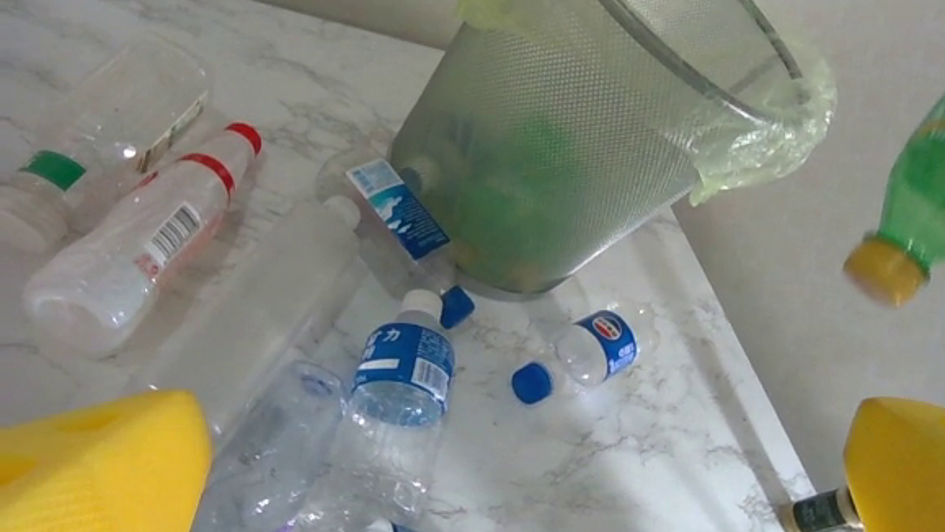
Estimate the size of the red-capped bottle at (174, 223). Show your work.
True size ≈ 19.5 cm
Endpoints: (39, 345), (260, 148)
Size in pixels = √((260 − 39)² + (345 − 148)²) = 296 px
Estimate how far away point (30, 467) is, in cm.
6.9
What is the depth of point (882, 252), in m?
0.279
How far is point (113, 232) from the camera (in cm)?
35.7
